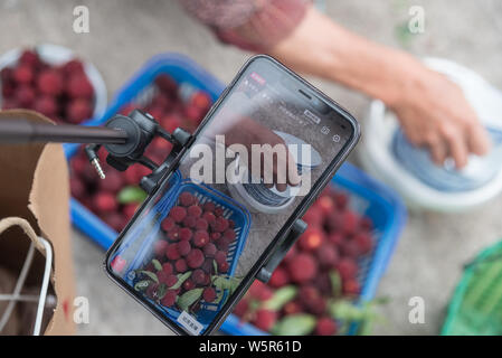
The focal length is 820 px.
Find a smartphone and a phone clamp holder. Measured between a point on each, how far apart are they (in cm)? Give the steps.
Smartphone: pixel (230, 196), depth ≈ 48.9 cm
Phone clamp holder: pixel (138, 147), depth ≈ 44.0 cm
Offset across the image ≈ 5.6 cm
Depth offset = 48.9 - 44.0 = 4.9 cm
Distance = √(offset across the image² + depth offset²) = √(5.6² + 4.9²) = 7.4 cm
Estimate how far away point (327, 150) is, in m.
0.482
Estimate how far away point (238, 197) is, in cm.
48.8
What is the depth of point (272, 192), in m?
0.485
